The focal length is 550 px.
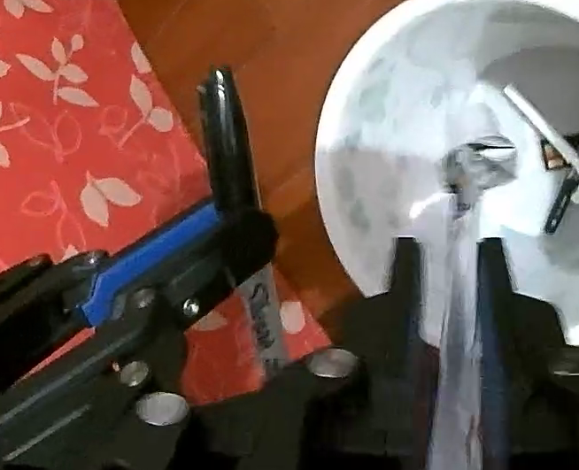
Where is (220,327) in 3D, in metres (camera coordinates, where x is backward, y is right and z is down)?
(-0.473, -0.062, 0.081)

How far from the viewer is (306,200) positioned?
525 mm

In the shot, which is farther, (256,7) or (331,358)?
(256,7)

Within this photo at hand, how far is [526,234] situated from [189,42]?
0.408 m

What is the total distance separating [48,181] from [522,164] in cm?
38.8

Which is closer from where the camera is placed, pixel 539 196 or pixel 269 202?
pixel 539 196

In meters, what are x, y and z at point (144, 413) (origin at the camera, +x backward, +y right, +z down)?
(-0.077, -0.023, 0.027)

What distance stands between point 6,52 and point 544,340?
1.742ft

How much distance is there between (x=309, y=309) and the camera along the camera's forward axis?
1.817 feet

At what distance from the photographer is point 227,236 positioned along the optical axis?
0.151 m

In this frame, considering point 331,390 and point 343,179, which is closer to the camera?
point 331,390

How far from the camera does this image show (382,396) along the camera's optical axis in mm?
80

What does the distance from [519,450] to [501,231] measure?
1.178 feet

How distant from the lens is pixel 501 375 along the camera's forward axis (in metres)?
0.079

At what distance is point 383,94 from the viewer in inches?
11.69

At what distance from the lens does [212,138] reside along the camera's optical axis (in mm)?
160

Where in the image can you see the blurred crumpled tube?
(460,335)

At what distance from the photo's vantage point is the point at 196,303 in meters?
0.139
